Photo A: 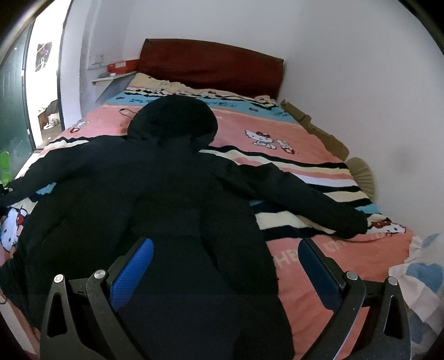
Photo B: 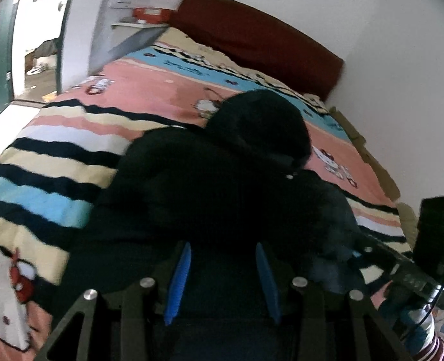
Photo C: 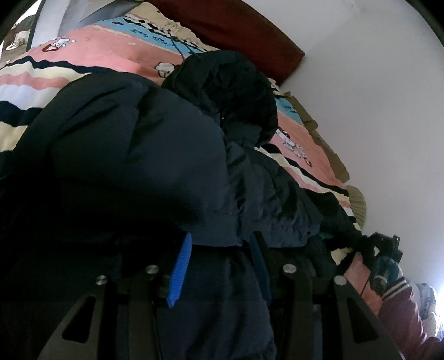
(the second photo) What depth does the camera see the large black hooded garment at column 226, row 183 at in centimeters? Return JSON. {"estimate_cm": 26.4}
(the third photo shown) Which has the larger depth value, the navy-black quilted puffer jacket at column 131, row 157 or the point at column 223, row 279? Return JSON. {"estimate": "point at column 223, row 279"}
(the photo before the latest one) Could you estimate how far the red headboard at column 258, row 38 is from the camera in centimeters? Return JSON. {"estimate_cm": 121.9}
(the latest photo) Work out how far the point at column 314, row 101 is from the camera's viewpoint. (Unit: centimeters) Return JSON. {"estimate_cm": 118.9}
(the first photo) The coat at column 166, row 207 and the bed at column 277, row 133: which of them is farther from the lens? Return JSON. {"estimate": "bed"}
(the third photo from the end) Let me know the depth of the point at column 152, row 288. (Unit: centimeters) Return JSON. {"estimate_cm": 17.6}
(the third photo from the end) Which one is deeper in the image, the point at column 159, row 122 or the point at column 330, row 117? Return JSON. {"estimate": "point at column 330, row 117"}
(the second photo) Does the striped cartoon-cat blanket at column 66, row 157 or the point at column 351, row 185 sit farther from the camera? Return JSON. {"estimate": "point at column 351, row 185"}
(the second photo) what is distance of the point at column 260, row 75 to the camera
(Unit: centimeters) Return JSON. {"estimate_cm": 132.6}
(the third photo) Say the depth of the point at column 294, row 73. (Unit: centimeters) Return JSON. {"estimate_cm": 142.7}
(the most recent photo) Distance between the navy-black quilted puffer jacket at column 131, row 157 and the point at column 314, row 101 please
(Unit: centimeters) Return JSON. {"estimate_cm": 148.7}
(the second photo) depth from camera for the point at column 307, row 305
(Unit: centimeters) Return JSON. {"estimate_cm": 5.8}
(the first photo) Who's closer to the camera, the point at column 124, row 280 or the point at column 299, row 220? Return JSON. {"estimate": "point at column 124, row 280"}
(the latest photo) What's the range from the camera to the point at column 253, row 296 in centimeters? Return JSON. {"estimate_cm": 13.9}
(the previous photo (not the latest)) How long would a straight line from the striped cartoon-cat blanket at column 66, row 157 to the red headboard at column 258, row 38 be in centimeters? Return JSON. {"estimate_cm": 152.2}
